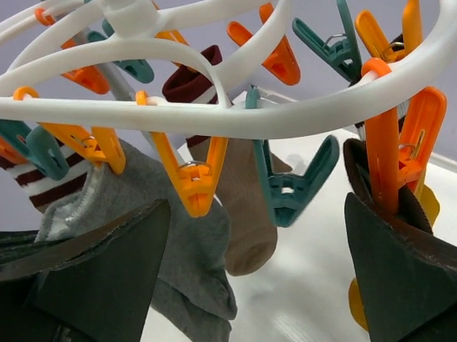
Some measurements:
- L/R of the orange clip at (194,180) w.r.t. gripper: Left.
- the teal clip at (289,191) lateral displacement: Right: 0.013 metres.
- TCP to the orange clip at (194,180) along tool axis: 0.018 metres.
